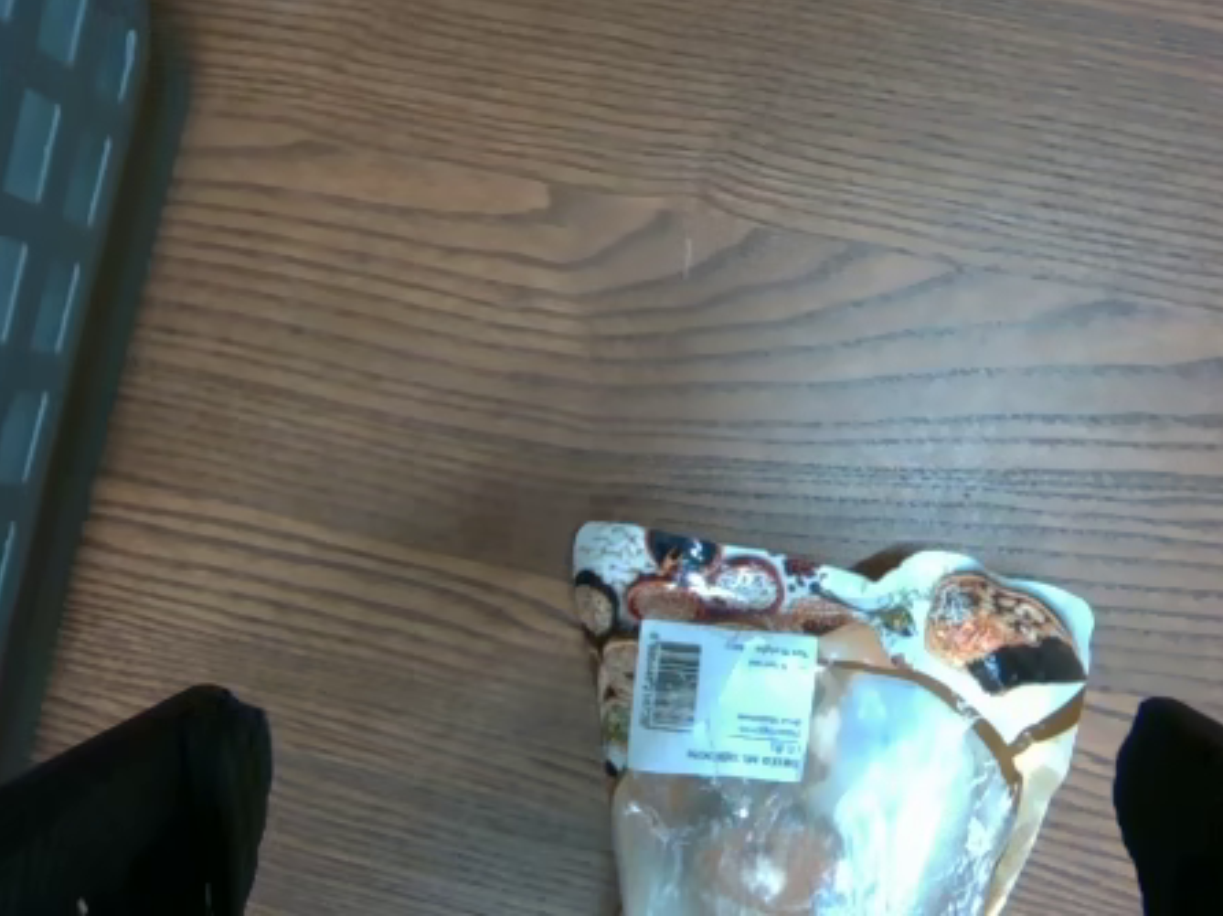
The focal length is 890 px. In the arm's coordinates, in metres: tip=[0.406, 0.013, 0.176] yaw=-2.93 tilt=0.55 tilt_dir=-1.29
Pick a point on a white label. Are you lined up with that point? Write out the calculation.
White label: pixel (722, 678)
Going straight down, the gripper lands at: (702, 598)
Error right in the picture ≈ 0.006 m
Error up in the picture ≈ -0.021 m
Picture right, in the arm's axes = (cos(yaw), sin(yaw)) = (cos(-2.93), sin(-2.93)) = (-0.978, -0.210)
Picture up, in the arm's axes = (-sin(yaw), cos(yaw)) = (0.210, -0.978)
Move = error right × picture right + error up × picture up = 0.006 × (-0.978, -0.210) + (-0.021) × (0.210, -0.978) = (-0.010, 0.019) m
New position = tip + move = (0.406, 0.013) + (-0.010, 0.019) = (0.396, 0.032) m
Length of the move = √((-0.010)² + 0.019²) = 0.021 m
Lined up (within 0.02 m)? 0.021 ≥ 0.02, so no
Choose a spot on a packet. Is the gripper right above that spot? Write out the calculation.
Packet: pixel (837, 708)
Going straight down, the gripper lands at: (702, 598)
Error right in the picture ≈ 0.038 m
Error up in the picture ≈ -0.030 m
Picture right, in the arm's axes = (cos(yaw), sin(yaw)) = (cos(-2.93), sin(-2.93)) = (-0.978, -0.210)
Picture up, in the arm's axes = (-sin(yaw), cos(yaw)) = (0.210, -0.978)
Move = error right × picture right + error up × picture up = 0.038 × (-0.978, -0.210) + (-0.030) × (0.210, -0.978) = (-0.043, 0.021) m
New position = tip + move = (0.406, 0.013) + (-0.043, 0.021) = (0.363, 0.034) m
Length of the move = √((-0.043)² + 0.021²) = 0.048 m
Lined up (within 0.02 m)? 0.048 ≥ 0.02, so no
